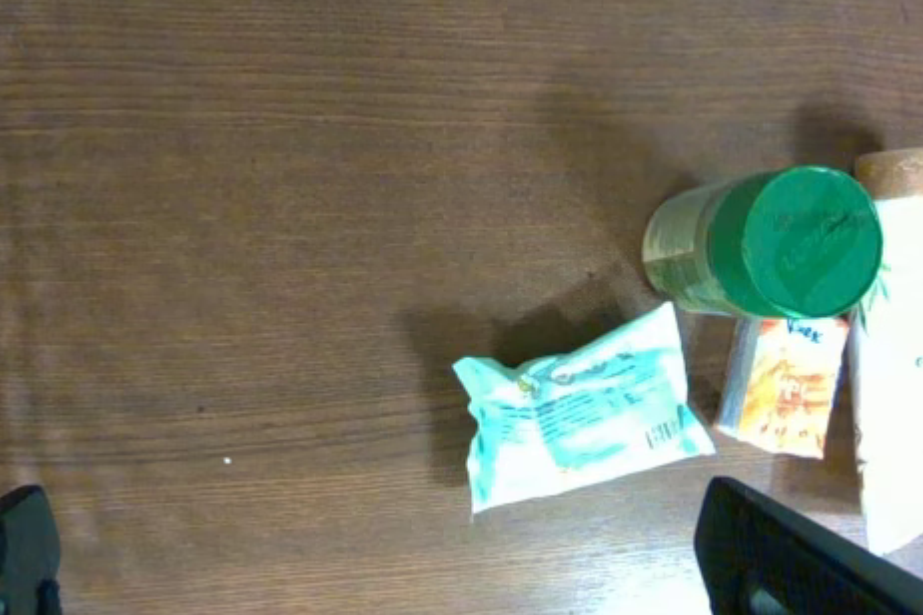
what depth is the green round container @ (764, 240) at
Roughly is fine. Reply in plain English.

11 inches or so.

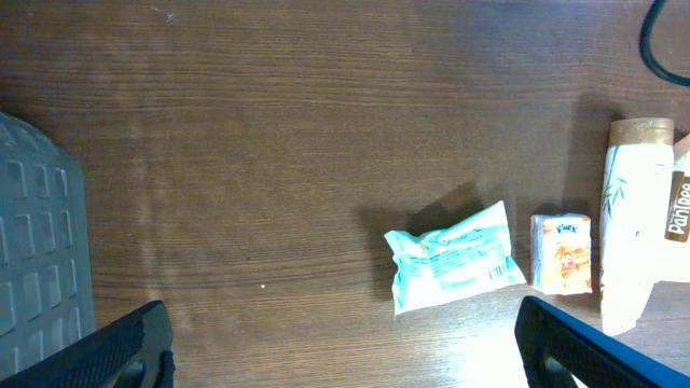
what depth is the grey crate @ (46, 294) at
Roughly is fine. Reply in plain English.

9 inches or so.

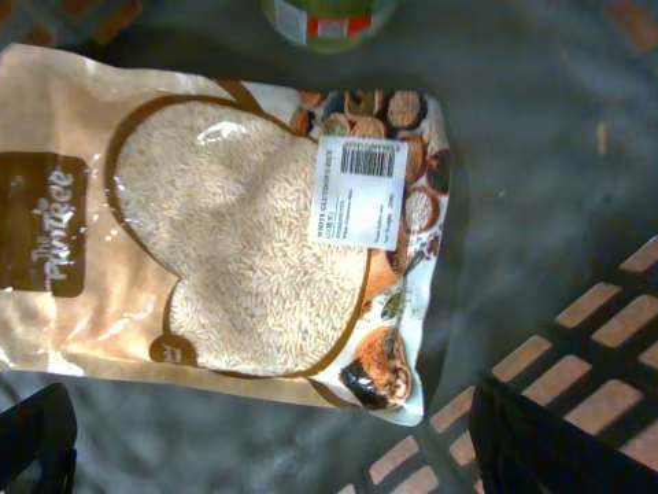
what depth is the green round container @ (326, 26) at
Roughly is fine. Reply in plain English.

7 inches or so.

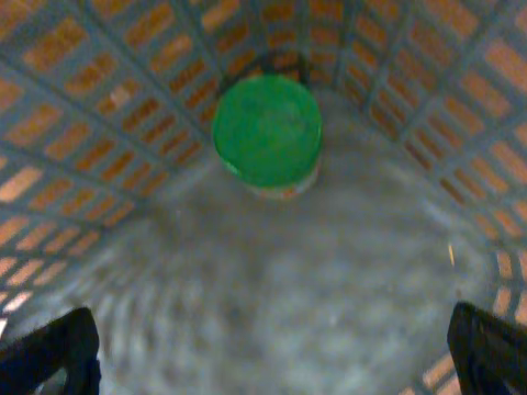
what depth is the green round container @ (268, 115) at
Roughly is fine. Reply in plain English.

8 inches or so.

